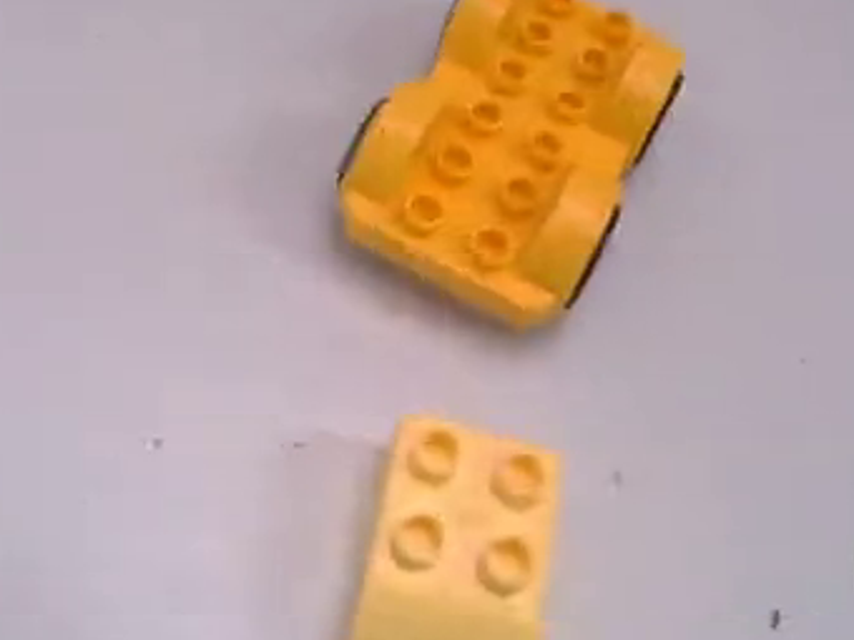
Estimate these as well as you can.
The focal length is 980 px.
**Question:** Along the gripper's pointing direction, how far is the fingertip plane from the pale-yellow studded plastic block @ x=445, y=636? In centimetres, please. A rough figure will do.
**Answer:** 5 cm

